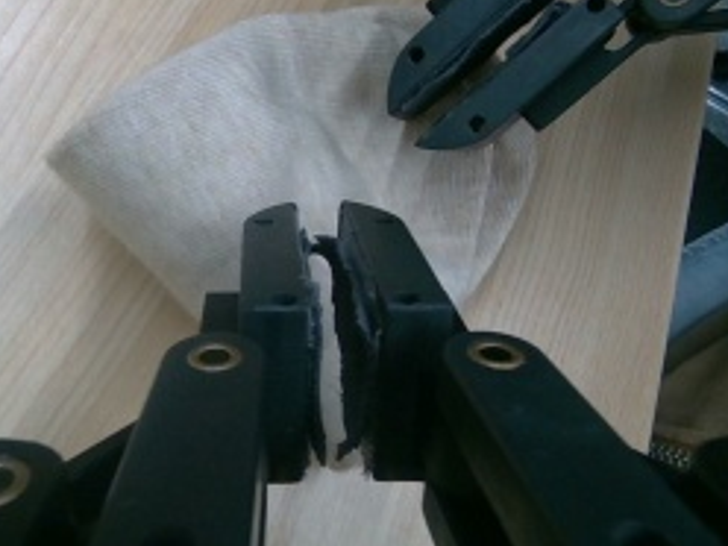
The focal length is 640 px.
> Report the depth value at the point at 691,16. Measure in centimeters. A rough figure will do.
Approximately 12 cm.
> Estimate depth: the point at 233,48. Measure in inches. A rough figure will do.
Approximately 4 in.
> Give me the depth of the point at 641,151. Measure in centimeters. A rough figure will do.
Approximately 21 cm.
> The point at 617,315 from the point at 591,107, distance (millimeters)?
Approximately 67 mm.
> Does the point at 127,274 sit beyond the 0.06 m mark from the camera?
Yes.
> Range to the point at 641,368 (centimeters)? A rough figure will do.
Approximately 19 cm.
